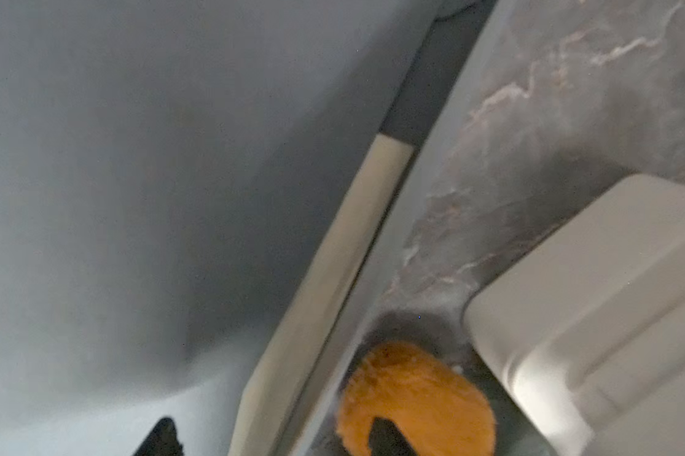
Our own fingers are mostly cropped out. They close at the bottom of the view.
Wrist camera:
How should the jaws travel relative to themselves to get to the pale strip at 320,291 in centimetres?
right by 1 cm, up by 2 cm, forward by 2 cm

